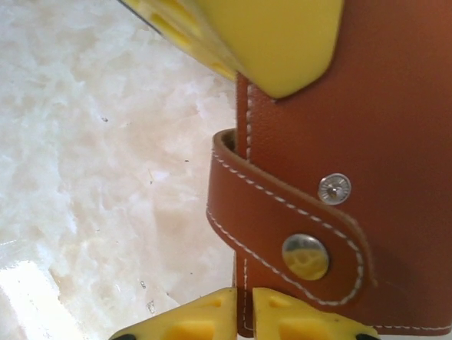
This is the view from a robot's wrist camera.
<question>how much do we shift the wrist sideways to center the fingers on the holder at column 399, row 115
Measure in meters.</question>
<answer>Maybe 0.036 m to the right.</answer>
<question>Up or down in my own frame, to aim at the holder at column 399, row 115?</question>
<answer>Nudge it up.</answer>
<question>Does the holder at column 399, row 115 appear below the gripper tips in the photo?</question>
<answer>No.</answer>
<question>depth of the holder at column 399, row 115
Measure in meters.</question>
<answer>Depth: 0.072 m.</answer>
